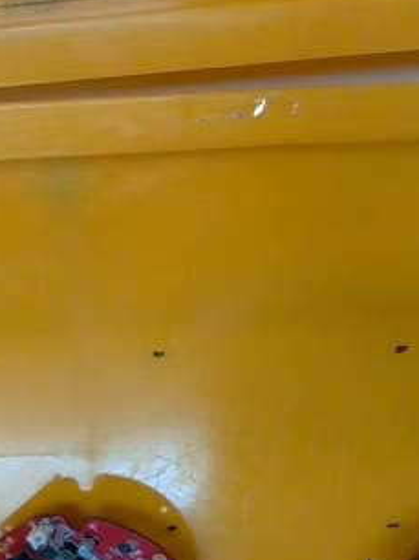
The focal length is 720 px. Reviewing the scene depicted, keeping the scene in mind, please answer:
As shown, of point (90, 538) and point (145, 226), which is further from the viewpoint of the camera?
point (90, 538)

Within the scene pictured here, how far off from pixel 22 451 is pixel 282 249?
0.14 meters

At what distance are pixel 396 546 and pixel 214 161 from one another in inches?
7.45

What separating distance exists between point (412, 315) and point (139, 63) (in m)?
0.15

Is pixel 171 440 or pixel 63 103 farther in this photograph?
pixel 171 440

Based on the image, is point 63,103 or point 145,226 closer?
point 63,103

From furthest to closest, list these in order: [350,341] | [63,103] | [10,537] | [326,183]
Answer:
1. [10,537]
2. [350,341]
3. [326,183]
4. [63,103]

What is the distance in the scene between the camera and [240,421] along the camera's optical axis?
29.5 cm

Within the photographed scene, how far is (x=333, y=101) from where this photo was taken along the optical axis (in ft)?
0.59

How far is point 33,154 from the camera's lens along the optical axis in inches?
7.40

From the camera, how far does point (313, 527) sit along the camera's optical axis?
31.6 cm

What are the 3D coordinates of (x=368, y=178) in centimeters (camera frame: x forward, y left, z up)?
(25.6, -5.7, 3.6)

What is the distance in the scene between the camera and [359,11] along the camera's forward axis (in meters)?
0.17

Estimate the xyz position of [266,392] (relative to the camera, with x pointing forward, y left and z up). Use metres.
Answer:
(0.290, -0.023, -0.045)

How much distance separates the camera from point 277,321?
0.28m

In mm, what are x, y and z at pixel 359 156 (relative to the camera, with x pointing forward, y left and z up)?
(253, -53, 44)

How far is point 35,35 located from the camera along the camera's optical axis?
17.6cm

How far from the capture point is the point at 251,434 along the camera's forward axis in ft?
0.97

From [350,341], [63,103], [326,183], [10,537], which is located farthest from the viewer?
[10,537]

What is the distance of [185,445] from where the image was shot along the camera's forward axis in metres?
0.30

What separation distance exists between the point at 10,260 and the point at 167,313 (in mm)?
62

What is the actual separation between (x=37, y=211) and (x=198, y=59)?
0.11 meters

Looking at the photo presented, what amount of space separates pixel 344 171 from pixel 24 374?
147mm
